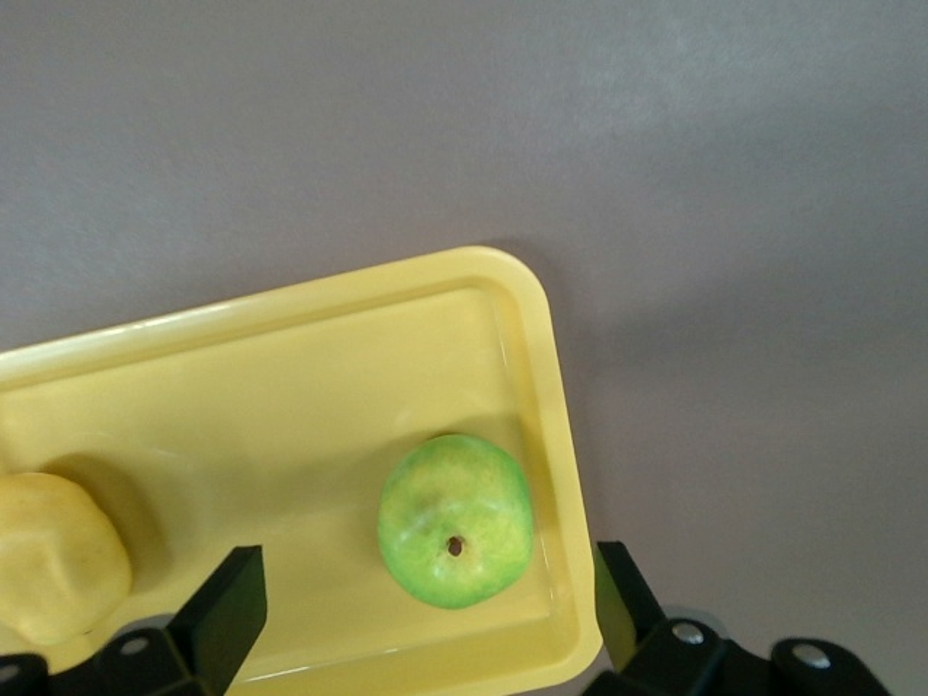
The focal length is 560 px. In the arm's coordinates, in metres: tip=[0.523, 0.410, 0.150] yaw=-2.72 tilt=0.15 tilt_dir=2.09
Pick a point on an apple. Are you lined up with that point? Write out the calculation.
Apple: pixel (456, 519)
Where the gripper would land: (440, 390)
Gap right in the picture ~ 0.007 m
Gap up in the picture ~ -0.039 m
Picture right, in the arm's axes = (cos(yaw), sin(yaw)) = (cos(-2.72), sin(-2.72)) = (-0.912, -0.409)
Picture up, in the arm's axes = (-sin(yaw), cos(yaw)) = (0.409, -0.912)
Move = gap right * picture right + gap up * picture up = 0.007 * (-0.912, -0.409) + (-0.039) * (0.409, -0.912) = (-0.022, 0.033) m
Goal = tip + move = (0.523, 0.410) + (-0.022, 0.033) = (0.501, 0.443) m
Distance to move = sqrt((-0.022)**2 + 0.033**2) = 0.040 m
Lined up (within 0.02 m)? 0.040 >= 0.02, so no
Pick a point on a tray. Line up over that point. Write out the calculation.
Tray: pixel (292, 379)
Where the gripper would land: (440, 390)
Gap right in the picture ~ -0.080 m
Gap up in the picture ~ 0.009 m
Picture right, in the arm's axes = (cos(yaw), sin(yaw)) = (cos(-2.72), sin(-2.72)) = (-0.912, -0.409)
Picture up, in the arm's axes = (-sin(yaw), cos(yaw)) = (0.409, -0.912)
Move = gap right * picture right + gap up * picture up = -0.080 * (-0.912, -0.409) + 0.009 * (0.409, -0.912) = (0.077, 0.025) m
Goal = tip + move = (0.523, 0.410) + (0.077, 0.025) = (0.600, 0.435) m
Distance to move = sqrt(0.077**2 + 0.025**2) = 0.081 m
Lined up before the move (within 0.02 m)? 0.081 >= 0.02, so no
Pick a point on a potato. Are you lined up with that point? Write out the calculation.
Potato: pixel (51, 558)
Where the gripper would land: (440, 390)
Gap right in the picture ~ -0.189 m
Gap up in the picture ~ -0.065 m
Picture right, in the arm's axes = (cos(yaw), sin(yaw)) = (cos(-2.72), sin(-2.72)) = (-0.912, -0.409)
Picture up, in the arm's axes = (-sin(yaw), cos(yaw)) = (0.409, -0.912)
Move = gap right * picture right + gap up * picture up = -0.189 * (-0.912, -0.409) + (-0.065) * (0.409, -0.912) = (0.146, 0.137) m
Goal = tip + move = (0.523, 0.410) + (0.146, 0.137) = (0.669, 0.547) m
Distance to move = sqrt(0.146**2 + 0.137**2) = 0.200 m
Lined up (within 0.02 m)? 0.200 >= 0.02, so no
